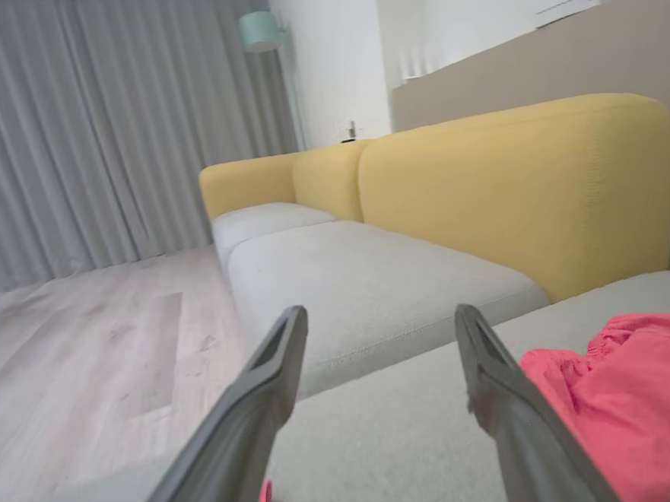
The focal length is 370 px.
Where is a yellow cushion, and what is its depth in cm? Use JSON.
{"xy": [534, 185], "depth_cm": 78.6}
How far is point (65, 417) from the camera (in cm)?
111.7
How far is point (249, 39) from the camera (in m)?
2.70
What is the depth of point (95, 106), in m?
2.78
